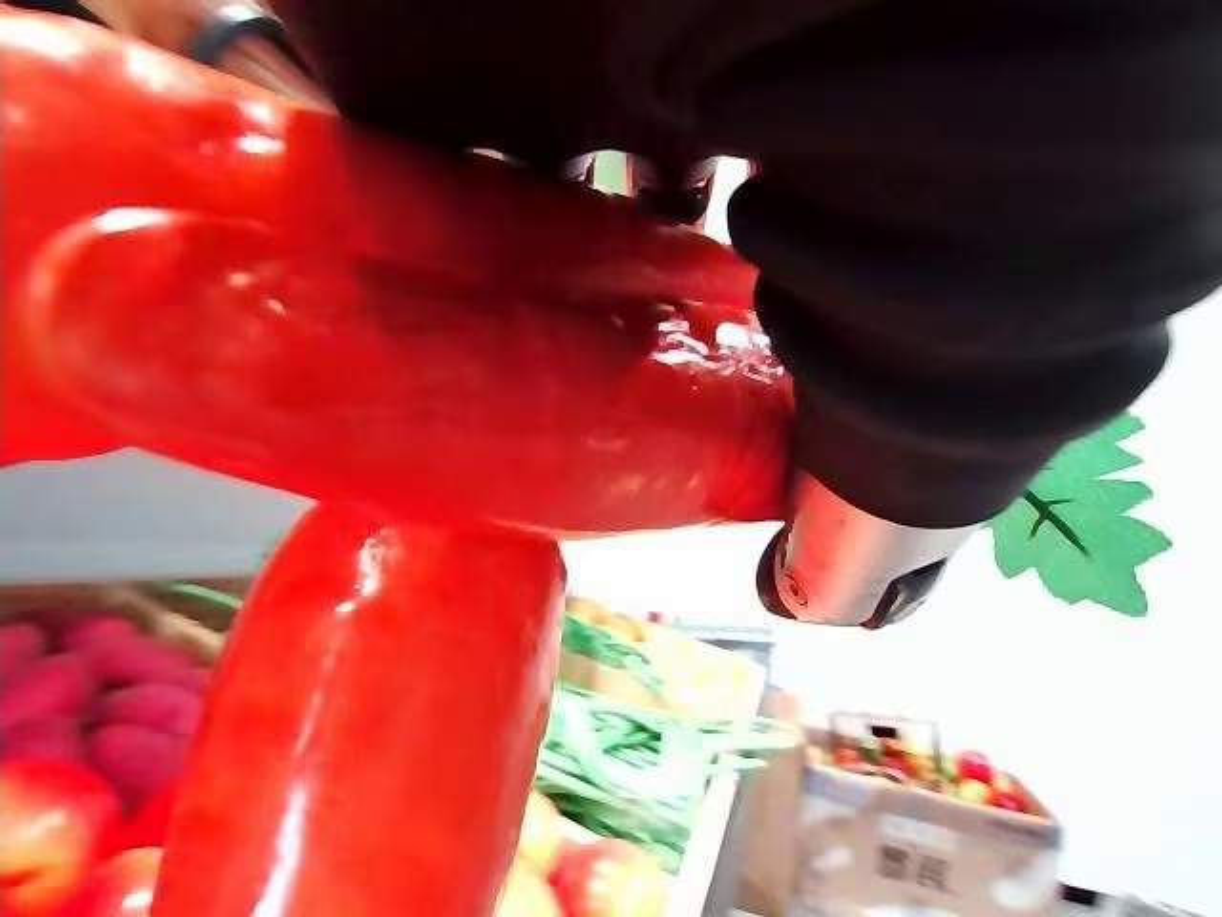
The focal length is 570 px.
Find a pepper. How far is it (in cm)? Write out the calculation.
Pixel: (363, 765)
Endpoints: (208, 699), (534, 765)
Size in the image = sqrt((534 - 208)^2 + (765 - 699)^2) = 333 px
Real size: about 4.8 cm
Distance = focal length * real size / size in the image = 570 * 4.8 / 333 = 8.2 cm
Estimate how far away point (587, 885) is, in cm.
22.3
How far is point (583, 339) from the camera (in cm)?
7.9
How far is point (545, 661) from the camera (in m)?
0.094
